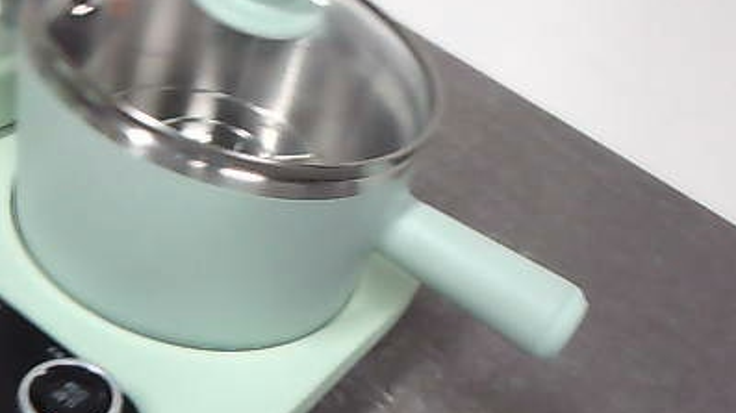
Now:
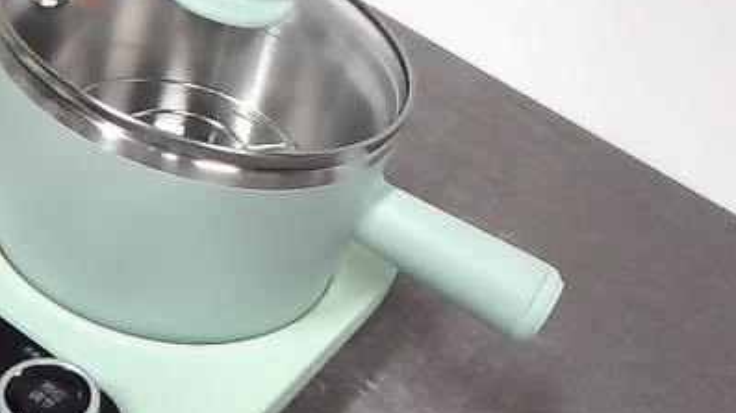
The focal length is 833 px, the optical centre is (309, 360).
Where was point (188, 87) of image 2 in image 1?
[216, 97]
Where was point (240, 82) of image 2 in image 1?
[267, 93]
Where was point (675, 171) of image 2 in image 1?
[699, 196]
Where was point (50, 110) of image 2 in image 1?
[80, 115]
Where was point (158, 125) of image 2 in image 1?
[186, 132]
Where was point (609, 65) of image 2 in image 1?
[635, 88]
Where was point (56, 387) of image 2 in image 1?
[79, 388]
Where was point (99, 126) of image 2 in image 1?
[127, 133]
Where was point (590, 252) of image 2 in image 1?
[612, 274]
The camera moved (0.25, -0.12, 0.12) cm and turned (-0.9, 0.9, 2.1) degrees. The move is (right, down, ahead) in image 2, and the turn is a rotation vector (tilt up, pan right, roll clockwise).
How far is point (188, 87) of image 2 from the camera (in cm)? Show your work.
In image 1: (216, 97)
Lens distortion: small
With the camera's turn undone = (216, 97) rotated by (0.9, -0.9, -2.1) degrees = (192, 86)
Shift in x = 192 - 188 = 4 px, too small to triangulate
Depth by eye ≈ 36.1 cm
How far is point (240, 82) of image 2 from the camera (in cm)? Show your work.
In image 1: (267, 93)
Lens distortion: small
With the camera's turn undone = (267, 93) rotated by (0.9, -0.9, -2.1) degrees = (244, 80)
Shift in x = 244 - 240 = 4 px, too small to triangulate
Depth by eye ≈ 36.1 cm
